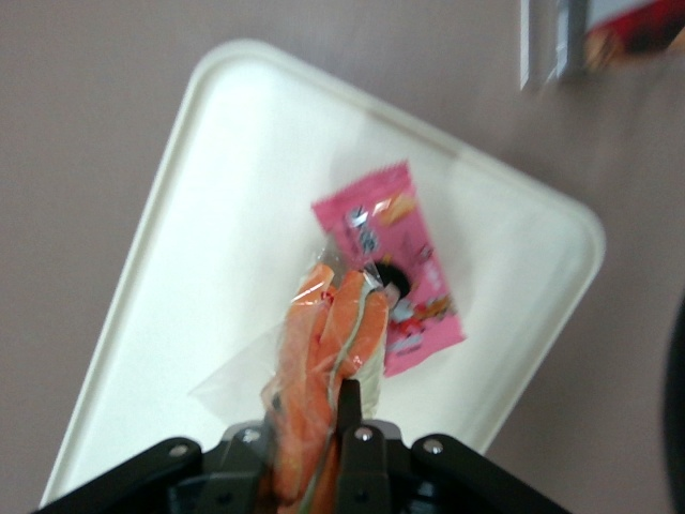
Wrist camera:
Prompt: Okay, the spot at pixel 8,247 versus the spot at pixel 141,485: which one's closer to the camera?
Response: The spot at pixel 141,485.

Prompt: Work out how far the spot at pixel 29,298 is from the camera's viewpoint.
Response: About 0.259 m.

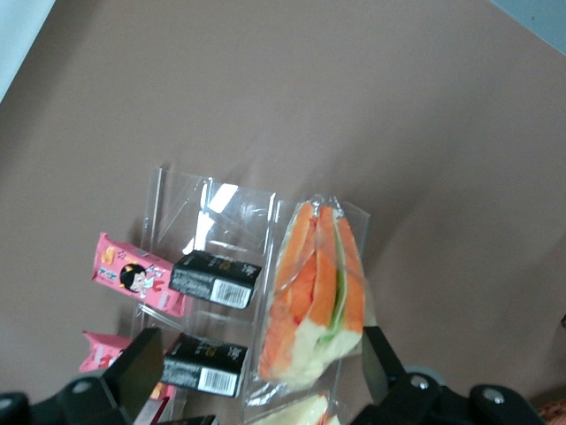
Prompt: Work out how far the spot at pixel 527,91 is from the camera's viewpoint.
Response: About 0.394 m.

